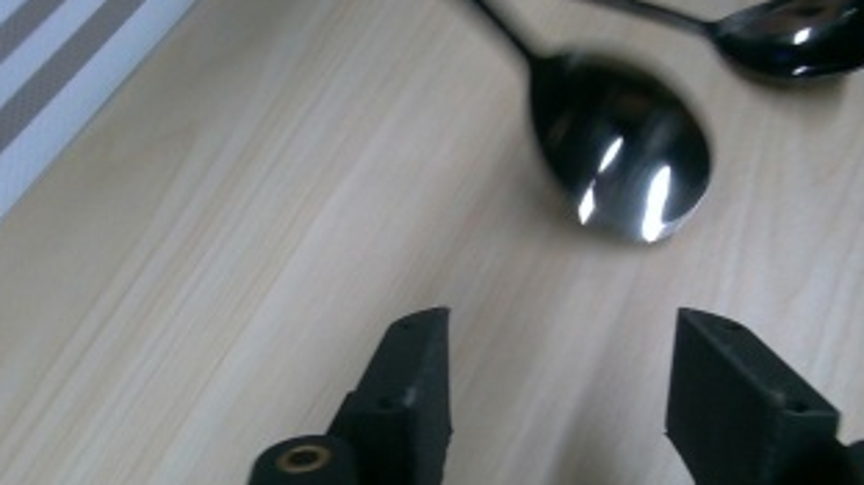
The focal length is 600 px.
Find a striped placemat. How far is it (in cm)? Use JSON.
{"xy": [34, 45], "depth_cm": 18.1}
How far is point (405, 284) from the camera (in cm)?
15.1
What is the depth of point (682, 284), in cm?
15.2
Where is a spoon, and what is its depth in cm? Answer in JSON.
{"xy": [618, 128], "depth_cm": 14.1}
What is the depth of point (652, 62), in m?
0.181
